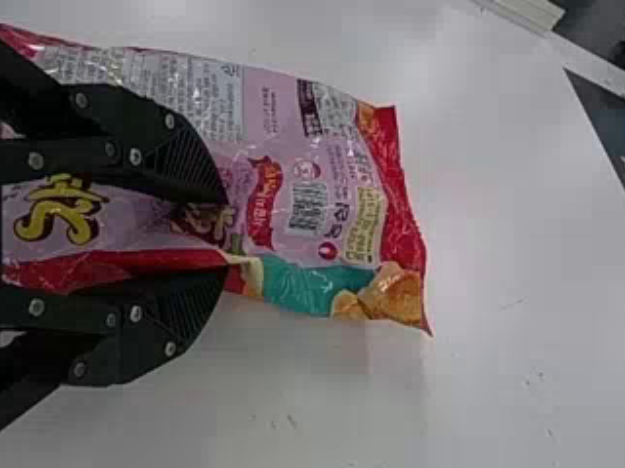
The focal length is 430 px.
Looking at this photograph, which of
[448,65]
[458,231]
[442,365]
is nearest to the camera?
[442,365]

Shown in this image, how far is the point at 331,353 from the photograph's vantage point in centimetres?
22.6

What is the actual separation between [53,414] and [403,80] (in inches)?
14.72

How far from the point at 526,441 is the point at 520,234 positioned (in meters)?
0.168

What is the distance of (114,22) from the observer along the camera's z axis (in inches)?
12.18

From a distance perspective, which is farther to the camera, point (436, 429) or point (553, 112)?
point (553, 112)

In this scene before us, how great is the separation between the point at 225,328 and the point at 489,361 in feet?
0.536

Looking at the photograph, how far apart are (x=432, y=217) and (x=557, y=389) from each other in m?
0.144

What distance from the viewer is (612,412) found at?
26.9cm

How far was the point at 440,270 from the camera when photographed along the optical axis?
0.286m

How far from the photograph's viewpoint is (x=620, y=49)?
11.986ft

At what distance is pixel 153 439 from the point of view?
0.589ft

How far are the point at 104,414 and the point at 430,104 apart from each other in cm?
36.1

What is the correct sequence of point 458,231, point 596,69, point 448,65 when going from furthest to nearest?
point 596,69
point 448,65
point 458,231

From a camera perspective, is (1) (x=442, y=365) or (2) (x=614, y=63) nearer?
(1) (x=442, y=365)

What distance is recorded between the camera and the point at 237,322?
219mm

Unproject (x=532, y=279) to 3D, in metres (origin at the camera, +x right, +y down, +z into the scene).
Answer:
(0.171, 0.036, 0.314)

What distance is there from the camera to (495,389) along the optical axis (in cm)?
24.8

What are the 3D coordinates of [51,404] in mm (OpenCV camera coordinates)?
(-101, 67, 176)

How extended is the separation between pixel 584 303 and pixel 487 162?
14.9 centimetres

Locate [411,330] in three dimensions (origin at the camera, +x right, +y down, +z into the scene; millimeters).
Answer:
(60, 58, 251)

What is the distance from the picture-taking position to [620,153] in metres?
2.371
